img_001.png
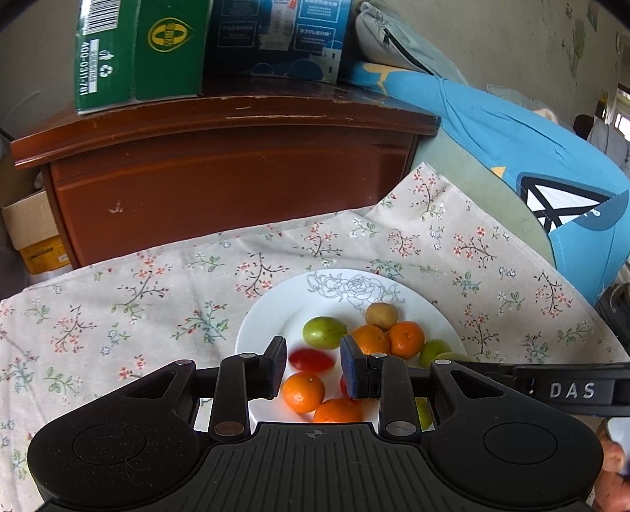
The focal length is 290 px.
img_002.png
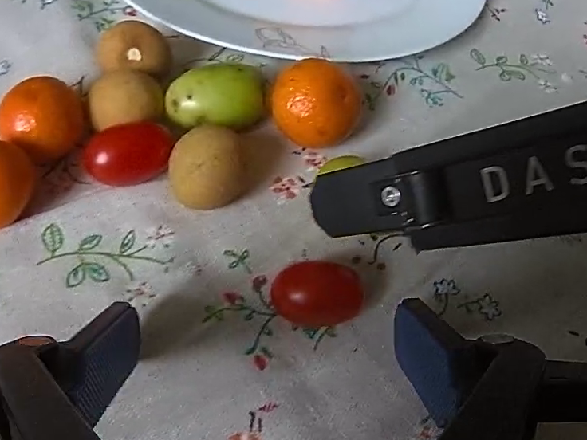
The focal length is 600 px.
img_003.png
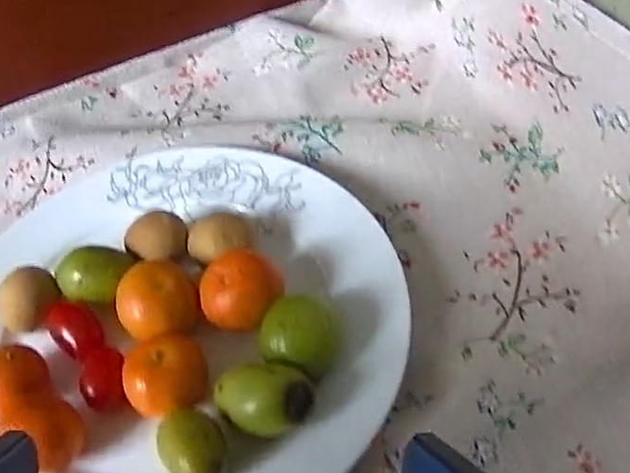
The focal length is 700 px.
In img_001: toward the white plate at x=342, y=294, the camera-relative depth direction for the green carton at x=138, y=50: farther
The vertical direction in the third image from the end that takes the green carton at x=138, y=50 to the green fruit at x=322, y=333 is down.
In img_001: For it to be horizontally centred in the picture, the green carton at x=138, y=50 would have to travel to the right.
